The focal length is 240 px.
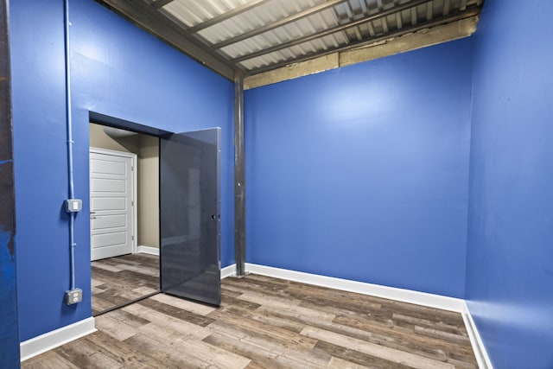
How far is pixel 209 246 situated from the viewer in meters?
2.84

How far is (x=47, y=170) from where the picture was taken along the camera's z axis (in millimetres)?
2006

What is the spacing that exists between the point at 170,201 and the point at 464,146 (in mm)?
3614

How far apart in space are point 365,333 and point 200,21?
389 centimetres

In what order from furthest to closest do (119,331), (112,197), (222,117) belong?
(112,197) > (222,117) > (119,331)

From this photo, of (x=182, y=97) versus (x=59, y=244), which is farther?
(x=182, y=97)

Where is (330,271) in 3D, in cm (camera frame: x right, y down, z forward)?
(76, 124, 337)

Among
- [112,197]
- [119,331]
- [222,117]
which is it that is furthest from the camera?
[112,197]

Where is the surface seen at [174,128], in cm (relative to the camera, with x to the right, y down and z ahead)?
(-131, -72, 305)

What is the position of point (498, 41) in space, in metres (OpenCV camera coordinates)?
(1.65, -1.07, 1.77)

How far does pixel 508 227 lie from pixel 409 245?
4.92ft

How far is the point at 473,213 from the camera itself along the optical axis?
2.40 metres

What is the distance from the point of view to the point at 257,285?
11.2 ft

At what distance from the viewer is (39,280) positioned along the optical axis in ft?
6.40

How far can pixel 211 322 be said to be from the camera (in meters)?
2.43

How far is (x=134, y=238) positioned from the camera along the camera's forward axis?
542cm

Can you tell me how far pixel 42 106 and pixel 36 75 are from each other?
244 mm

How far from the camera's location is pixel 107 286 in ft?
11.0

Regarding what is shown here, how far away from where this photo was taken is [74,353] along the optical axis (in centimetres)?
193

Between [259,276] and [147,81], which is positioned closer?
[147,81]

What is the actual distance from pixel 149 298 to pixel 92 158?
335cm

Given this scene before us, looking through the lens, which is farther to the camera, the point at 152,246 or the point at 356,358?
the point at 152,246

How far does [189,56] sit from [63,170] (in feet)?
6.87
